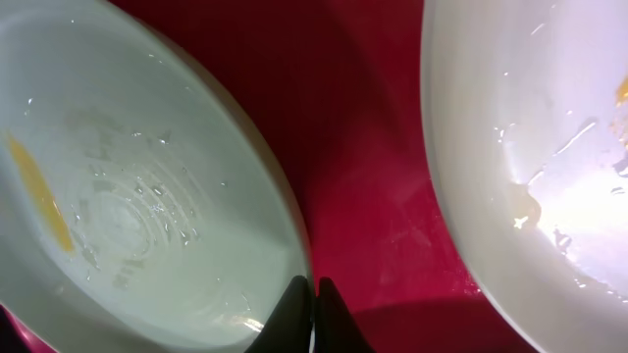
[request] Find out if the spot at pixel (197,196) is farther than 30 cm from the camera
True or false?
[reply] False
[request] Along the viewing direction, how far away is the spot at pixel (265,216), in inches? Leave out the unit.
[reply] 4
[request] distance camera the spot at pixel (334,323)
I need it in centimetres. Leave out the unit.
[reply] 6
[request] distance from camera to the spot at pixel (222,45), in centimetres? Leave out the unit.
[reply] 9
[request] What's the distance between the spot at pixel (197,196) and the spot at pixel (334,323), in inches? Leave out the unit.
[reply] 3
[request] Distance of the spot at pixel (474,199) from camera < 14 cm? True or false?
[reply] True
